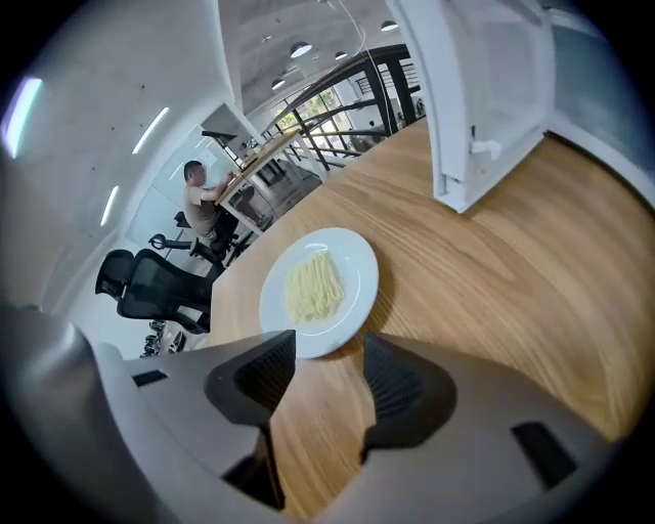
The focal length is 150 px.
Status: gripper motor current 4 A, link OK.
- Any idea how far the surface at (417, 323) is from the surface at (378, 300), in cm?
- ~4.0 centimeters.
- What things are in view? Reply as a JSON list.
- ["gripper", "plate", "pale noodle-like strips", "wooden table", "white appliance with open door", "office chair", "person", "desk", "black railing", "ceiling lights"]
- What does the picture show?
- A gripper is over a wooden table with a white plate of pale, noodle-like strips beside an open white appliance, with a seated person and office chairs in the background.
- closer to camera: the surface at (417, 323) or the plate at (344, 261)?
- The surface at (417, 323).
- How far is the plate at (344, 261) located from the surface at (377, 193), in cm?
- ~11.7 centimeters.
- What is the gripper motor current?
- The gripper motor current is 4 A.
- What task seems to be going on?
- Putting a plate of food into a microwave.
